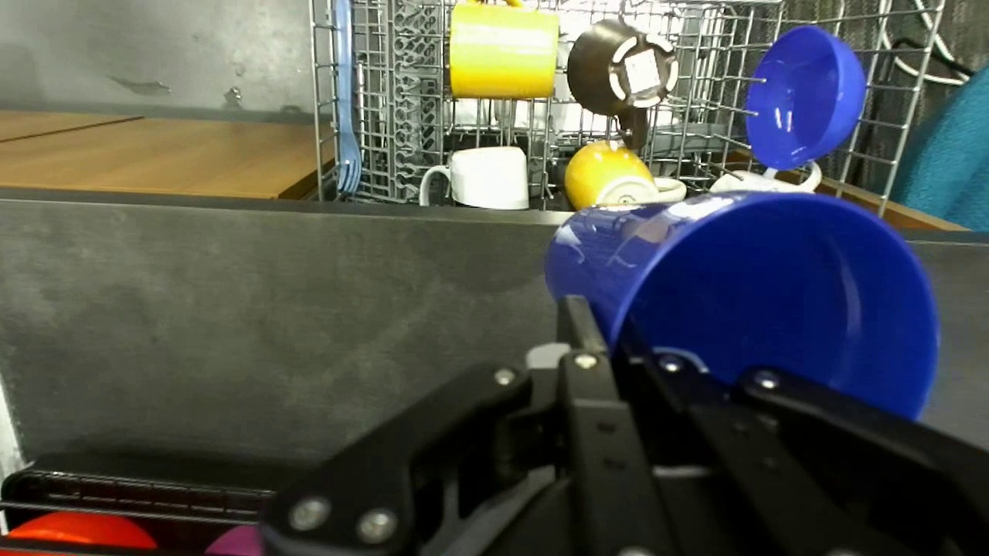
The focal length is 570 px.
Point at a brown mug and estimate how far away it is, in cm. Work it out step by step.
Location: (606, 65)
Endpoints: (598, 114), (641, 31)
Apparent size = sqrt((641 - 598)^2 + (114 - 31)^2) = 93 px
Real size ≈ 8.1 cm
Depth = focal length * real size / apparent size = 570 * 8.1 / 93 = 49.6 cm
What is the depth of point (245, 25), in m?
1.199
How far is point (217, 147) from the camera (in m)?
0.819
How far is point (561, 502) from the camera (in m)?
0.088
